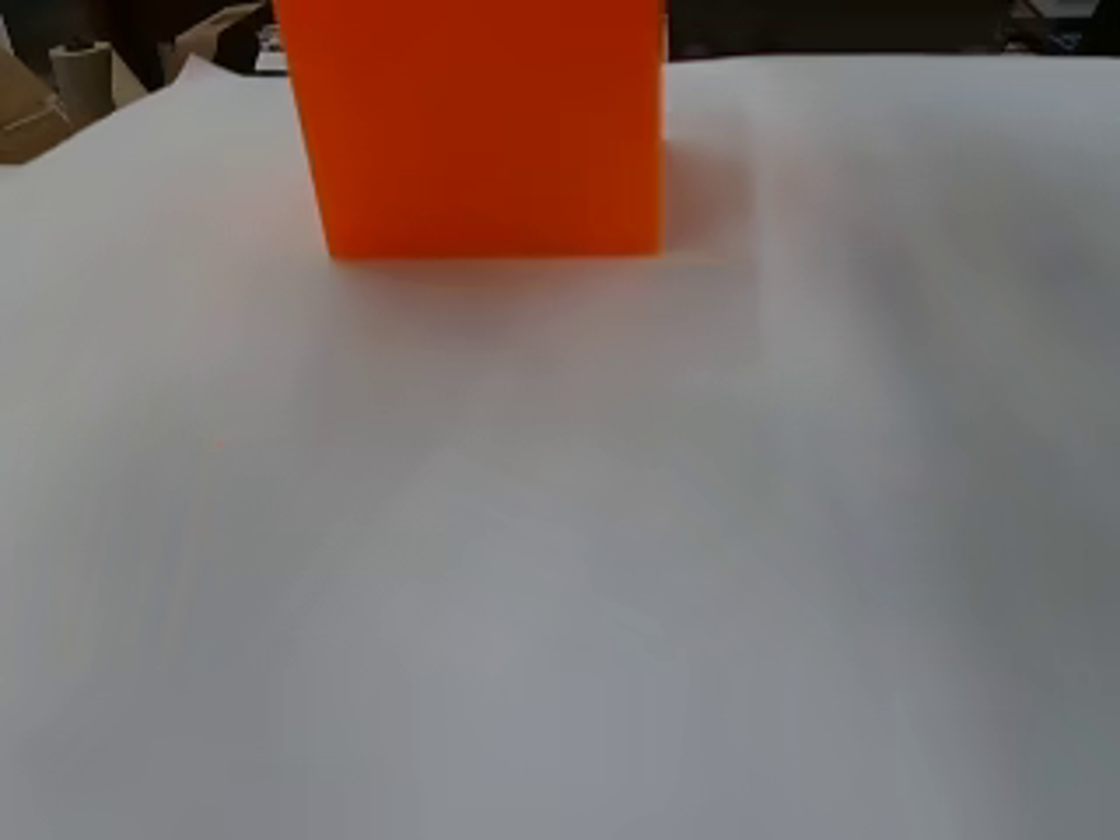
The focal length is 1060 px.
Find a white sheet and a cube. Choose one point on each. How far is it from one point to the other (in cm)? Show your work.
White sheet: at (579, 561), depth ≈ 11.2 cm
Cube: at (474, 120), depth ≈ 15.4 cm
Offset across the image ≈ 6.0 cm
Depth offset = 15.4 - 11.2 = 4.2 cm
Distance = √(offset across the image² + depth offset²) = √(6.0² + 4.2²) = 7.3 cm
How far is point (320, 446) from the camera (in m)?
0.131
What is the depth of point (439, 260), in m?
0.169
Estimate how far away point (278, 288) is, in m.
0.164
